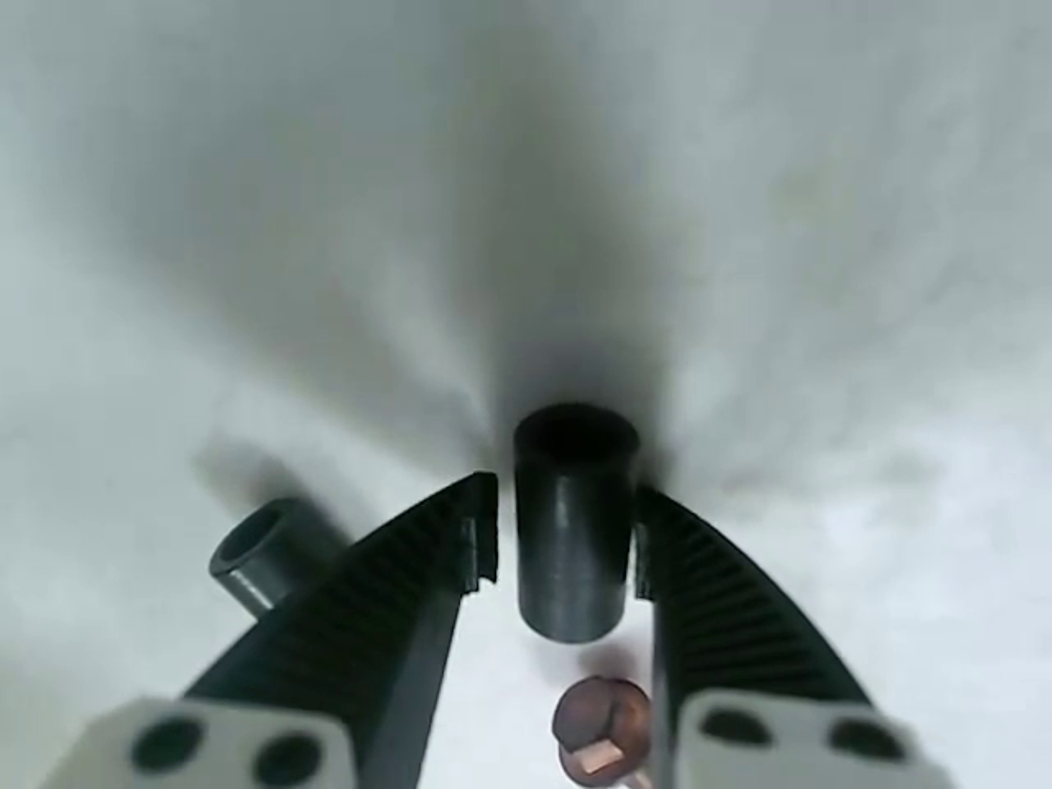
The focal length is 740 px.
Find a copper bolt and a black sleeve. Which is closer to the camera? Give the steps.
Copper bolt: at (600, 733), depth ~ 13.7 cm
Black sleeve: at (576, 526), depth ~ 11.3 cm
Comparison: 11.3 < 13.7
Answer: black sleeve
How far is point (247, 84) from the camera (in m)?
0.10
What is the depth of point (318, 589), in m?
0.10
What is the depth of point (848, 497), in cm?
12.0
